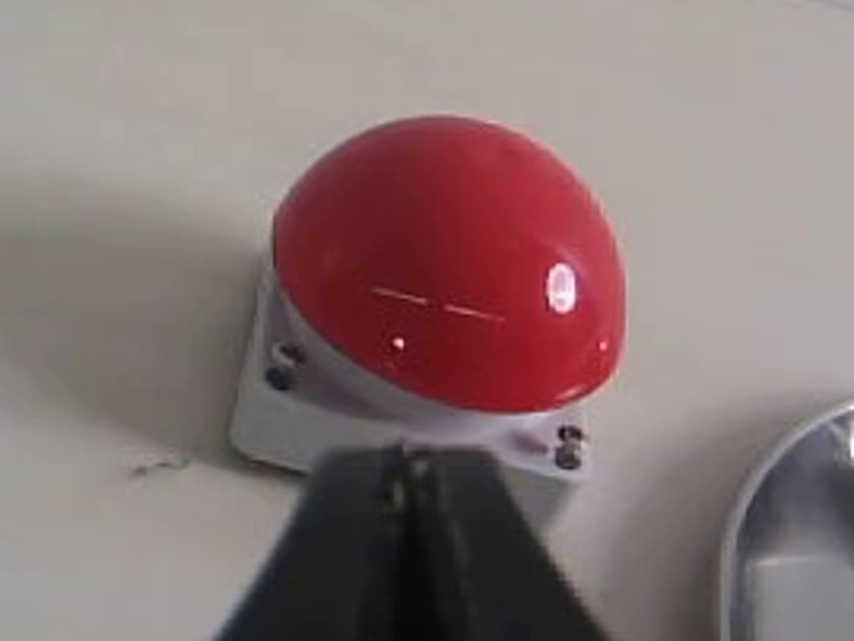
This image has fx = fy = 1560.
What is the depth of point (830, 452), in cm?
42.7
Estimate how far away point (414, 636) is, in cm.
9.5
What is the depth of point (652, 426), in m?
0.432
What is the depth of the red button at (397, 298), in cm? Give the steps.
True span ≈ 8.7 cm
Opposite edges: (265, 269), (624, 350)
Apparent span = √((624 - 265)² + (350 - 269)²) = 368 px
Distance from the camera = focal length × true span / apparent span = 1560 × 8.7 / 368 = 36.9 cm
